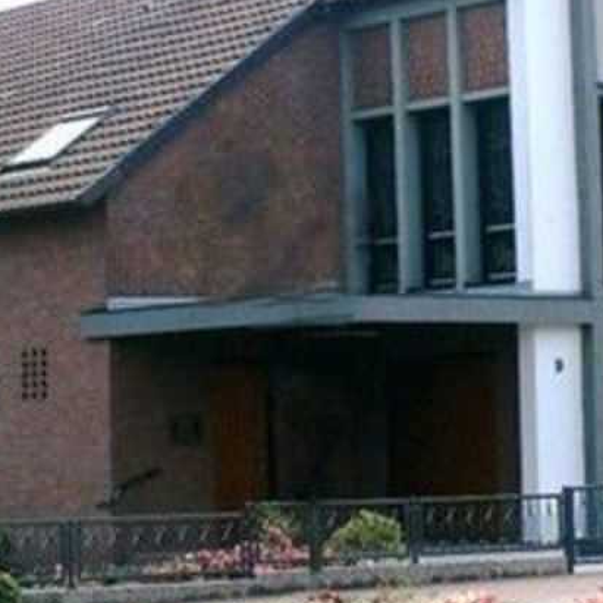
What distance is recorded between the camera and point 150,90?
3594 cm

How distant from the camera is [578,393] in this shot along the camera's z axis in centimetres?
3458

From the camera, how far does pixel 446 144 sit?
35.7 metres

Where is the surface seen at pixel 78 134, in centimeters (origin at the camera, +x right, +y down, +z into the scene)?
(-290, -218, 3560)

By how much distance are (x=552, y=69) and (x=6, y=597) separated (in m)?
11.2

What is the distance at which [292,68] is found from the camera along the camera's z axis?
35.8 meters

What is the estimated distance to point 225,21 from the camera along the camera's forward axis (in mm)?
36883

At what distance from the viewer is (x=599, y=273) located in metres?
34.9

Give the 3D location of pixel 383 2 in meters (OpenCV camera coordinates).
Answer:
(1.07, -3.89, 35.72)

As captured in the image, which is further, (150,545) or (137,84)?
(137,84)

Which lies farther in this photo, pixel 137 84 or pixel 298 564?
pixel 137 84

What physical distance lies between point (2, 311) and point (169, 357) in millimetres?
2642

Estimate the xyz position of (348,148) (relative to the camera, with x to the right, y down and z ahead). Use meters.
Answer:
(0.62, -2.03, 36.48)

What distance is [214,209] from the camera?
114 ft

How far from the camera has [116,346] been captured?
33.5 m

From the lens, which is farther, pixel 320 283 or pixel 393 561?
pixel 320 283

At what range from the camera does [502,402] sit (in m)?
35.0

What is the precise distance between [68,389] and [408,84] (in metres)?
6.04

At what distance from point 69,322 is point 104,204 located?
160 cm

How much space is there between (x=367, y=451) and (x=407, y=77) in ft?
16.3

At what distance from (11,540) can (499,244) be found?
331 inches
